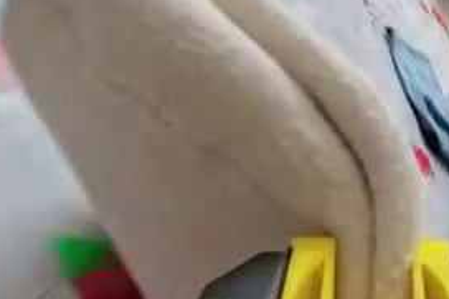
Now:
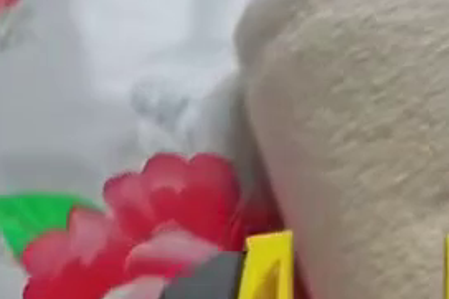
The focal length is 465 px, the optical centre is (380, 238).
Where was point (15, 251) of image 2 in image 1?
[74, 274]
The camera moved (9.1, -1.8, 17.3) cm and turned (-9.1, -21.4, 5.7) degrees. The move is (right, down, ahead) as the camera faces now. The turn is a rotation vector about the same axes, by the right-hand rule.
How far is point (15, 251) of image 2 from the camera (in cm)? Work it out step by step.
In image 1: (74, 274)
Lens distortion: too large to triangulate
Depth by eye ≈ 20.4 cm
